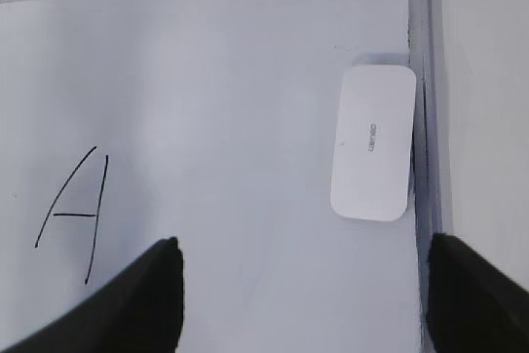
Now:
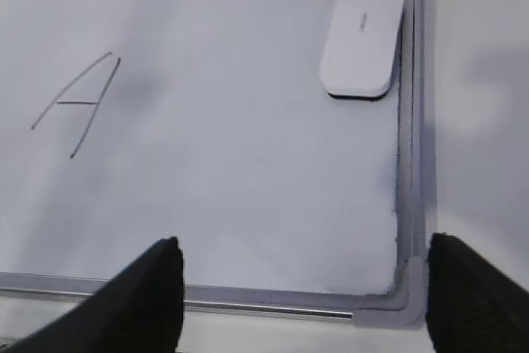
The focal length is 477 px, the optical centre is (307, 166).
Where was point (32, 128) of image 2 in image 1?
[35, 245]
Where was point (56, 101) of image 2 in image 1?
[52, 212]
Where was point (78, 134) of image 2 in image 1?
[85, 254]
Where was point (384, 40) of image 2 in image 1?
[396, 161]
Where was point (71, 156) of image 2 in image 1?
[85, 281]
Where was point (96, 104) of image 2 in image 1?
[96, 217]
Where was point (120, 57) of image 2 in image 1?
[107, 153]
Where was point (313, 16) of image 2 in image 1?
[311, 100]
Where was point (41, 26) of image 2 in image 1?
[9, 110]
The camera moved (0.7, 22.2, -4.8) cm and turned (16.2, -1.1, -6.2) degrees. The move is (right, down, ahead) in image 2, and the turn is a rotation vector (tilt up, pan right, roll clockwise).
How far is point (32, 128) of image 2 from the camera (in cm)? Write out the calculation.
Match in image 1: (35, 245)
Lens distortion: small
With the camera's turn undone = (35, 245) rotated by (-16.2, 1.1, 6.2) degrees = (10, 359)
Disparity in y = 359 - 128 = 231 px
Pixels from centre = 359 - 166 = 193 px
Depth = (focal length · move down - pixels from centre · move ahead) / disparity = (477 · 22.2 - 193 · (-4.8)) / 231 = (10589.4 - (-926.4)) / 231 = 11515.8 / 231 = 49.9 cm
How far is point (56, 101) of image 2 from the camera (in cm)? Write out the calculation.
Match in image 1: (52, 212)
Lens distortion: small
With the camera's turn undone = (52, 212) rotated by (-16.2, 1.1, 6.2) degrees = (37, 324)
Disparity in y = 324 - 101 = 223 px
Pixels from centre = 324 - 166 = 158 px
Depth = (focal length · move down - pixels from centre · move ahead) / disparity = (477 · 22.2 - 158 · (-4.8)) / 223 = (10589.4 - (-758.4)) / 223 = 11347.8 / 223 = 50.9 cm
